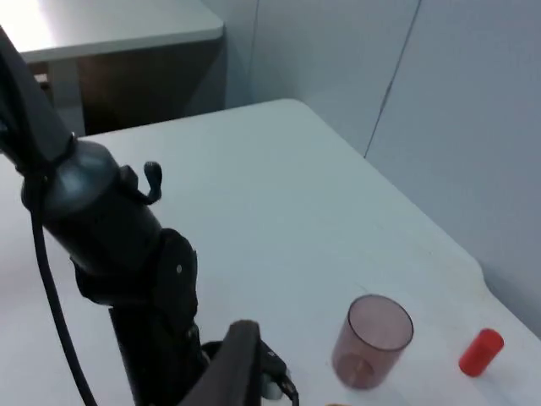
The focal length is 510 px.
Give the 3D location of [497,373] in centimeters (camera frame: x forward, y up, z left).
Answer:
(63.6, -19.0, -27.8)

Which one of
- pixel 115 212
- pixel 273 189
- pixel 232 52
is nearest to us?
pixel 115 212

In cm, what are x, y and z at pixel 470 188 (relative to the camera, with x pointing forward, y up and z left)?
(75.5, 4.3, -29.2)

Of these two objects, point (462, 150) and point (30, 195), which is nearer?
point (30, 195)

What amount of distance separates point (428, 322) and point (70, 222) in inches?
20.20

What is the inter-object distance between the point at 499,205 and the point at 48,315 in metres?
0.600

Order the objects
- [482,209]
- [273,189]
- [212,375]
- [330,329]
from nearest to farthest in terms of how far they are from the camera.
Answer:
[212,375] → [330,329] → [482,209] → [273,189]

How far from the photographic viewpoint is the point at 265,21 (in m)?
1.097

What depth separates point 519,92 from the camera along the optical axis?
65.2cm

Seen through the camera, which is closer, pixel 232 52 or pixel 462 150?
pixel 462 150

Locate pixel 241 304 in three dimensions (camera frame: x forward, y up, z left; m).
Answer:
(0.650, -0.109, 0.036)

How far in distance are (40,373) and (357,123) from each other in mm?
647

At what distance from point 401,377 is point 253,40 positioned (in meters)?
0.824

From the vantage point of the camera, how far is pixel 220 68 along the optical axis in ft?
4.363

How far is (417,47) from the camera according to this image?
30.48 inches

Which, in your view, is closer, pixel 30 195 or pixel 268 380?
pixel 30 195

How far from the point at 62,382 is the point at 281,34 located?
2.593ft

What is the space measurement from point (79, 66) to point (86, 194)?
1005 mm

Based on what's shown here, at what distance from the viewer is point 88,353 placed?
0.569 m

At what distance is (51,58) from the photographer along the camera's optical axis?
3.408 ft

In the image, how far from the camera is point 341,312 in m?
0.666

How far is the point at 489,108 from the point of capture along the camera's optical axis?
696 mm

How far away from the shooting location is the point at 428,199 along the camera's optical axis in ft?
2.725
